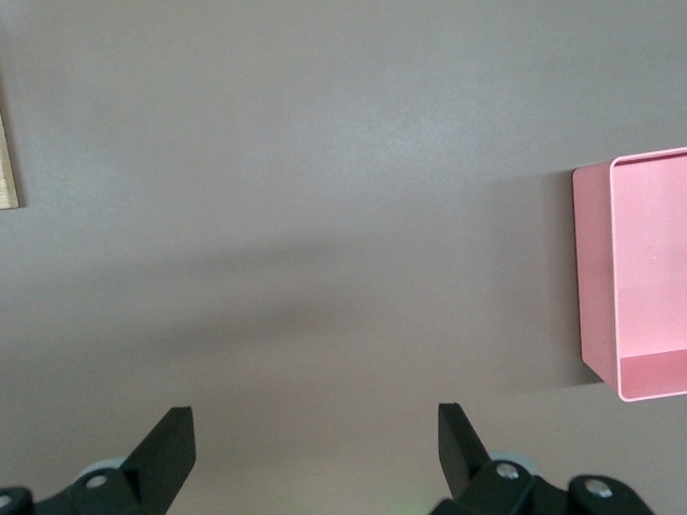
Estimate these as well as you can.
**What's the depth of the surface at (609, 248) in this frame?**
Looking through the camera, the surface at (609, 248) is about 53.6 centimeters away.

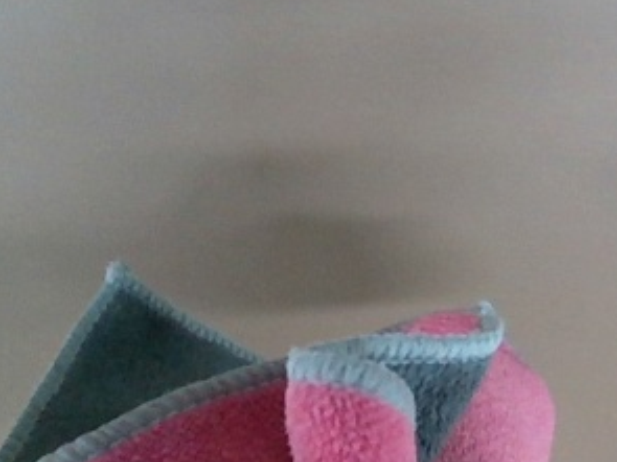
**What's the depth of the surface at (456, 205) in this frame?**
Looking through the camera, the surface at (456, 205) is about 42.7 centimeters away.

